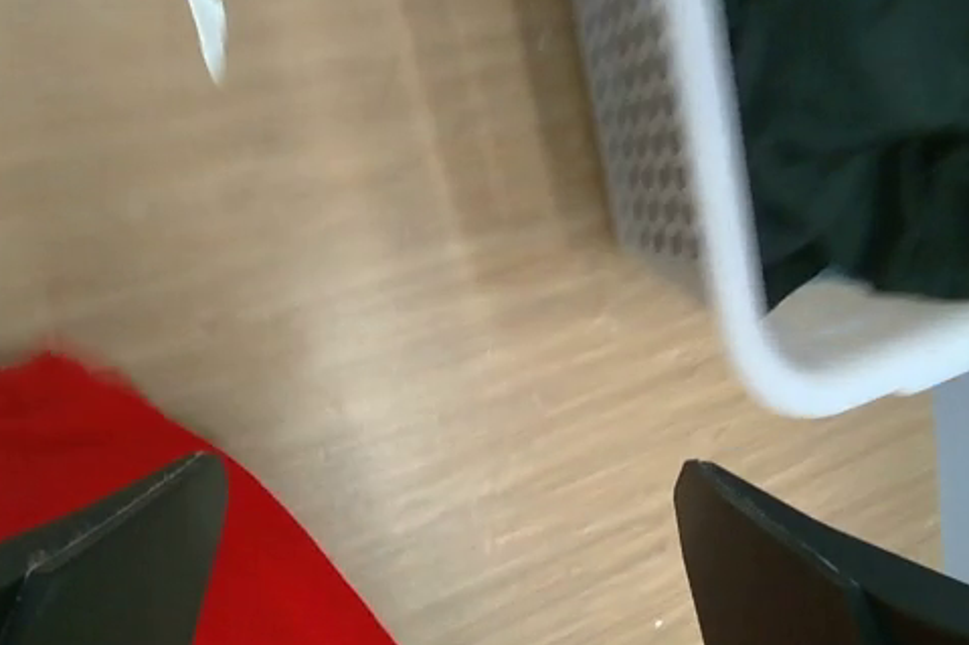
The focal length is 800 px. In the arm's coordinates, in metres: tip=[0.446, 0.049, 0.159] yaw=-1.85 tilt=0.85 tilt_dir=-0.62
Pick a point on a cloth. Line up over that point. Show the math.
Cloth: at (915, 37)
Spot straight below the gripper: (312, 400)
Gap right in the picture: about 0.157 m
Gap up in the picture: about 0.112 m
Picture right, in the arm's axes = (cos(yaw), sin(yaw)) = (cos(-1.85), sin(-1.85)) = (-0.276, -0.961)
Picture up, in the arm's axes = (-sin(yaw), cos(yaw)) = (0.961, -0.276)
Move = gap right * picture right + gap up * picture up = 0.157 * (-0.276, -0.961) + 0.112 * (0.961, -0.276) = (0.064, -0.182) m
Target = tip + move = (0.446, 0.049) + (0.064, -0.182) = (0.510, -0.133) m
Length of the move = sqrt(0.064^2 + (-0.182)^2) = 0.193 m
Lined up already (within 0.02 m)? 0.193 >= 0.02, so no
